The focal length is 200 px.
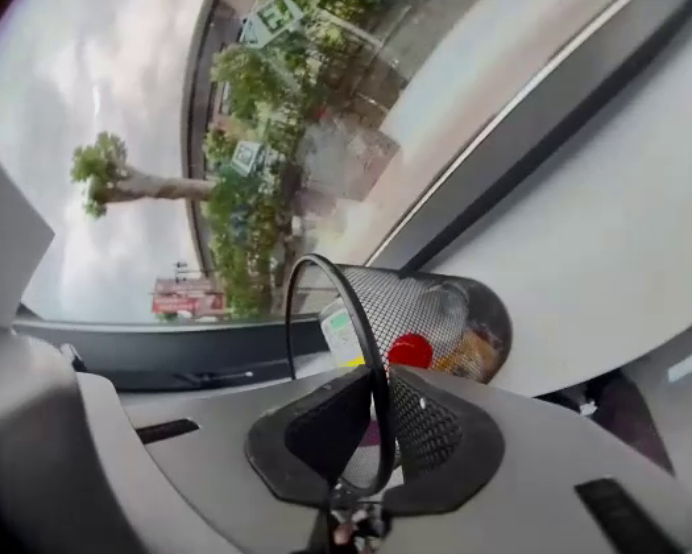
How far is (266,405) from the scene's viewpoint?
2.73 inches

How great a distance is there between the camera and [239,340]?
1.959ft

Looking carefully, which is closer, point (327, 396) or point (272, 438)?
point (272, 438)

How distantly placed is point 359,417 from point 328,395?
31mm

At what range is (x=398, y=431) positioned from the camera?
0.091 metres

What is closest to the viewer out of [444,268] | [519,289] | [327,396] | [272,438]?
[272,438]

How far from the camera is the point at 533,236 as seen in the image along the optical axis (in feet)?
0.625

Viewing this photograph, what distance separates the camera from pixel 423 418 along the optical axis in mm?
72

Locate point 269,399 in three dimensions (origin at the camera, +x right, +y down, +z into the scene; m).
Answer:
(-0.033, 0.050, 0.075)

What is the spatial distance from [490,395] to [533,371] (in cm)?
23.8

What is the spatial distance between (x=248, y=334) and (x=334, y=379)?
62.4cm

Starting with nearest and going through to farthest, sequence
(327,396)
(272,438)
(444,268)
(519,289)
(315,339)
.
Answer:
(272,438)
(327,396)
(519,289)
(444,268)
(315,339)

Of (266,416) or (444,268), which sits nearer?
(266,416)

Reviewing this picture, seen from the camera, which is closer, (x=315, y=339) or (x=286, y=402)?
(x=286, y=402)

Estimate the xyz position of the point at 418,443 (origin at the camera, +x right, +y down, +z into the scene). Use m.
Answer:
(0.031, 0.079, 0.074)

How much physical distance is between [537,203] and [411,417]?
0.292m

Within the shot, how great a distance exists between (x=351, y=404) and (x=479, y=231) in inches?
11.64

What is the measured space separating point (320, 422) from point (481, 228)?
1.030ft

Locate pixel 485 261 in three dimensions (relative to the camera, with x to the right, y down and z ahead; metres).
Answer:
(0.208, -0.022, 0.254)

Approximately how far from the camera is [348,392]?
0.294 ft

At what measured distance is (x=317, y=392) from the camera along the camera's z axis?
82 millimetres

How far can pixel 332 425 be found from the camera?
0.079 m

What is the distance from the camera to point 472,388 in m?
0.069
